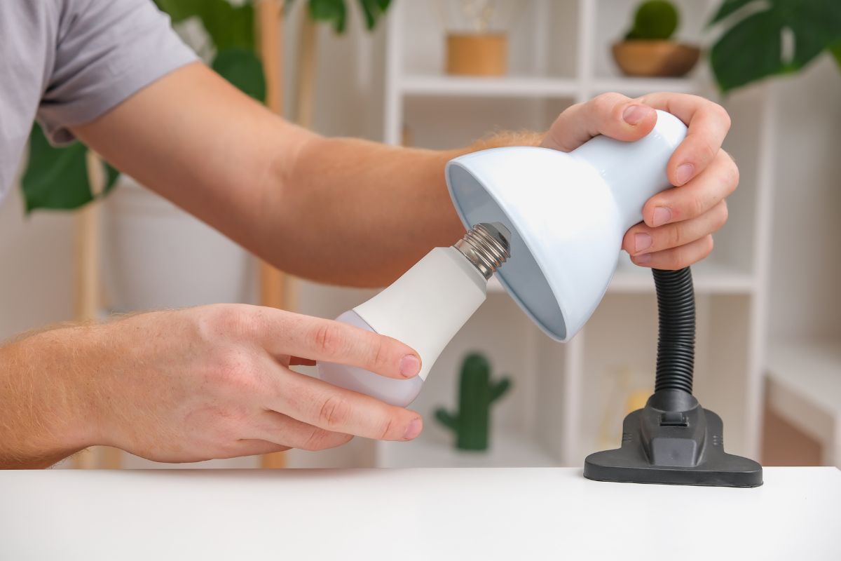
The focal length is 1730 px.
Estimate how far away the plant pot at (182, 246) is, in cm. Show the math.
Endpoints: (108, 258), (252, 259)
Actual size: about 19.1 cm
Apparent size = sqrt((252 - 108)^2 + (259 - 258)^2) = 144 px
Distance = focal length * actual size / apparent size = 1730 * 19.1 / 144 = 229.5 cm
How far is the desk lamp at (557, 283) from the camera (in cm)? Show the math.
Endpoints: (319, 363), (759, 485)
Actual size: about 26.8 cm
Apparent size = sqrt((759 - 319)^2 + (485 - 363)^2) = 457 px
Distance = focal length * actual size / apparent size = 1730 * 26.8 / 457 = 101.5 cm
